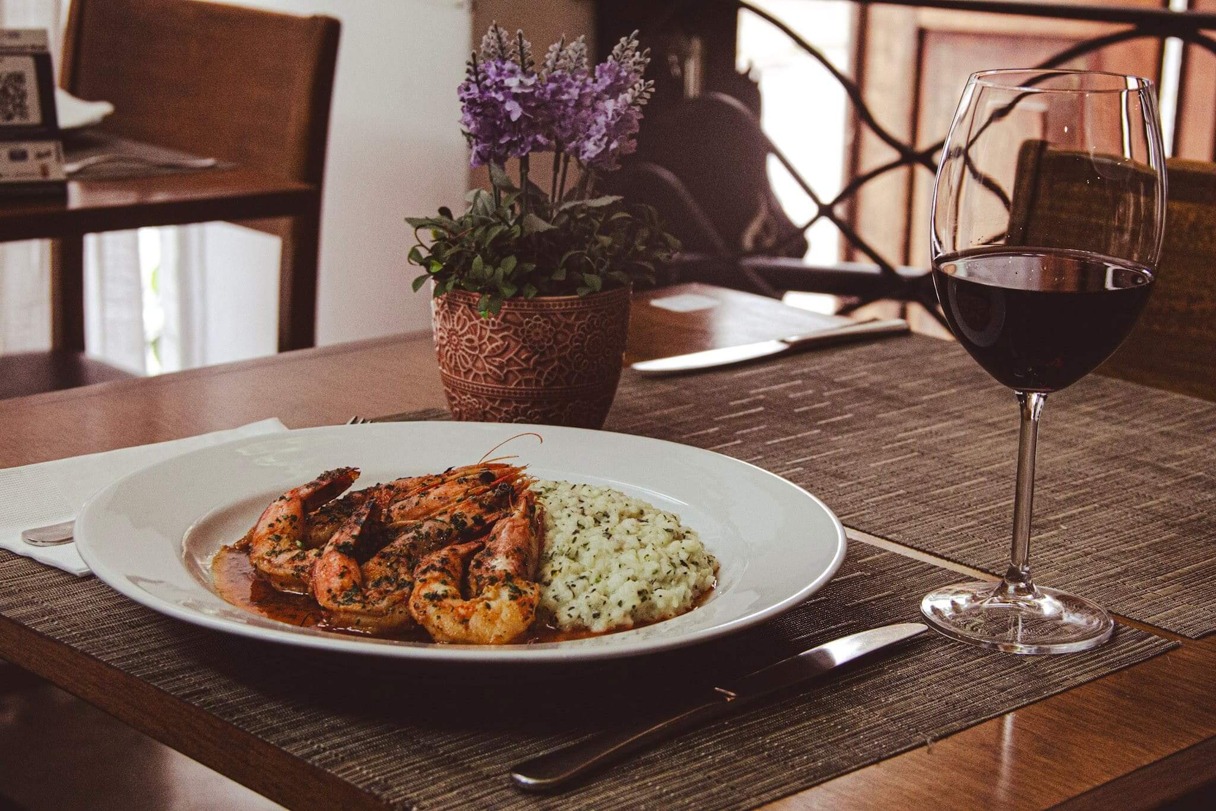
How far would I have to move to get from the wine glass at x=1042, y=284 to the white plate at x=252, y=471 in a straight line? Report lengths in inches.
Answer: 13.5 in
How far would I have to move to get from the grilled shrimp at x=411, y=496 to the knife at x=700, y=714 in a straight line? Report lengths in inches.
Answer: 6.8 in
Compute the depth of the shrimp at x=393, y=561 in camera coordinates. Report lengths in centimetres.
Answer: 74.8 cm
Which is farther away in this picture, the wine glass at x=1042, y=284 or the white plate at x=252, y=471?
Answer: the white plate
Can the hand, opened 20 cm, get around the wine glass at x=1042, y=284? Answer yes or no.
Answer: yes
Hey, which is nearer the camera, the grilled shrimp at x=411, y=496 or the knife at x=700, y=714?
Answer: the knife
